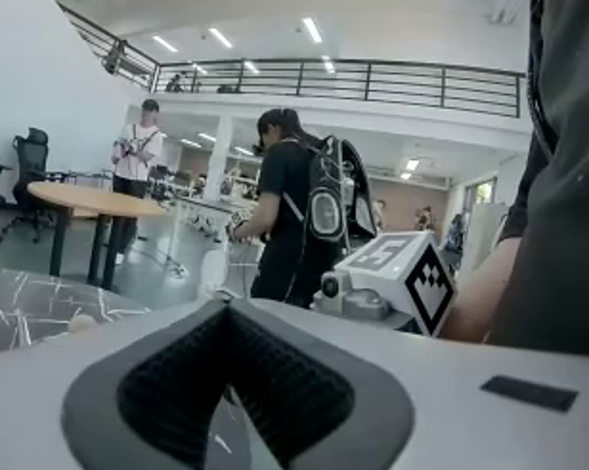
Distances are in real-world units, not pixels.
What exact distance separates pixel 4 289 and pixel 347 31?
6.149 meters

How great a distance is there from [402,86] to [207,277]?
455.0 centimetres

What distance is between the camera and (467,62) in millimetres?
4188

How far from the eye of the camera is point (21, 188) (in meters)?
2.029

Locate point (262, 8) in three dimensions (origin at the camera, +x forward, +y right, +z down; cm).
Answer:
(464.7, -43.8, -450.9)

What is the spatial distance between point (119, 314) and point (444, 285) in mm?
668

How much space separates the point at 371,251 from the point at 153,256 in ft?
11.024

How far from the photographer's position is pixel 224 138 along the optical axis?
5.134 meters

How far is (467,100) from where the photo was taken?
4.214 meters

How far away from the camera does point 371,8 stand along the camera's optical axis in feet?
13.961

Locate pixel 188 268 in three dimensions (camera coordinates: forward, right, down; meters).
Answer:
(3.187, -1.181, 0.415)

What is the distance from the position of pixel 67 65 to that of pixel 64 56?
0.473 ft

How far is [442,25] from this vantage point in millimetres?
4205

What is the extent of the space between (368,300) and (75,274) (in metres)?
2.614

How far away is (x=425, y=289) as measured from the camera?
0.704 ft

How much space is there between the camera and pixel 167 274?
2.829 meters

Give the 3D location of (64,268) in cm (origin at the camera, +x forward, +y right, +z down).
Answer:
(204.3, -193.6, 39.7)

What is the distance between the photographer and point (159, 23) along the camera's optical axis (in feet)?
16.727
